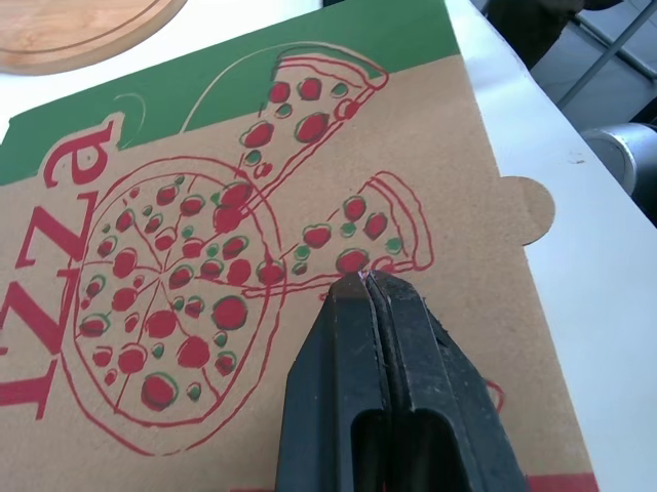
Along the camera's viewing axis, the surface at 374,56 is 14.0 centimeters out.
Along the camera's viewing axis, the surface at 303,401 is 6.2 centimeters out.
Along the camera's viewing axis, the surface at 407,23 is 14.3 centimeters out.
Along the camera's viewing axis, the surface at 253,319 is 11.1 centimeters out.
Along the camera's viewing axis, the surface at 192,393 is 10.6 centimeters out.
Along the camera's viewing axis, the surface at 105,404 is 11.2 centimeters out.
